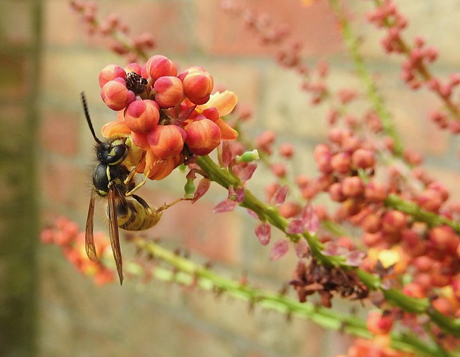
real length of the wasp = 2.5 cm
the wasp aperture needed = 0.9 cm
the flower bud cluster at [165, 112] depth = 8.1 cm
the flower bud cluster at [165, 112] physical width = 1.5 cm
true distance the wasp at [117, 195] to the flower bud cluster at [165, 112] = 2.5 cm
